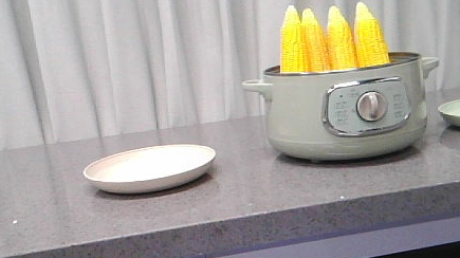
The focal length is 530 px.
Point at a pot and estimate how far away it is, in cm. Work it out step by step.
Position in the image: (355, 113)
Edge pixels: (267, 117), (425, 100)
Size in pixels = sqrt((425 - 267)**2 + (117 - 100)**2) = 159 px
Real size ~ 22.6 cm
Distance from the camera = focal length * real size / size in pixels = 530 * 22.6 / 159 = 75.3 cm
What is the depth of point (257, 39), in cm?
119.0
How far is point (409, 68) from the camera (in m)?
0.724
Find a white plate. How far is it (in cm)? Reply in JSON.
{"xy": [158, 167], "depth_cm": 82.9}
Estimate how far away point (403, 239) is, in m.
0.654
